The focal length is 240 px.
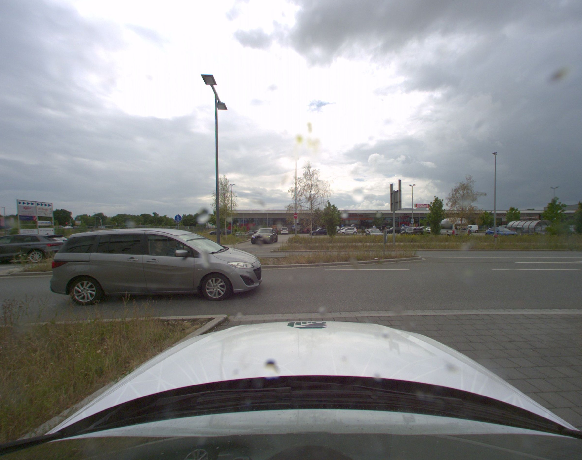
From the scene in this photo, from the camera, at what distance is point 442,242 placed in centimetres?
1682

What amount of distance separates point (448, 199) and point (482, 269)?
18.3m

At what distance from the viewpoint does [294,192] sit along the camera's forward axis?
1004 inches

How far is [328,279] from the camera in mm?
6863

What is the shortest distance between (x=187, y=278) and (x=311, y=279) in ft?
11.1

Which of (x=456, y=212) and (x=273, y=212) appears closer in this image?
(x=456, y=212)

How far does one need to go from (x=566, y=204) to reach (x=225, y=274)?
187 ft

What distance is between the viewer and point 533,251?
44.1 ft

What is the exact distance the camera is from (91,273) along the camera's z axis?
5.28m

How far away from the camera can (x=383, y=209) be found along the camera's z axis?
6655cm

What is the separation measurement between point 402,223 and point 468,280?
211ft

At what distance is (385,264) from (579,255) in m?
11.5

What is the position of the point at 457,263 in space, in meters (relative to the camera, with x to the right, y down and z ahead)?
(6.75, 1.33, 9.23)

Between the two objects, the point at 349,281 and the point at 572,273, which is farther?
the point at 572,273

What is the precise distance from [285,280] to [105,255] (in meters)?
4.29

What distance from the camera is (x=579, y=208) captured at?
25743mm

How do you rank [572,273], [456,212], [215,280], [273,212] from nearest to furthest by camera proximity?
1. [215,280]
2. [572,273]
3. [456,212]
4. [273,212]

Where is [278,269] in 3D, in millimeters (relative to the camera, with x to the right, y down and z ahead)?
(-434, 1412, 8582)

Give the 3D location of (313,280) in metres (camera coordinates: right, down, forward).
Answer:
(0.68, 1.45, 6.86)

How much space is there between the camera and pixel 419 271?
7.82 meters

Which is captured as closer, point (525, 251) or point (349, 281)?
point (349, 281)

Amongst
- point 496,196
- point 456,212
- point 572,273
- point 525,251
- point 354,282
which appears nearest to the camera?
point 354,282

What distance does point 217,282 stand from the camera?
5.35 metres
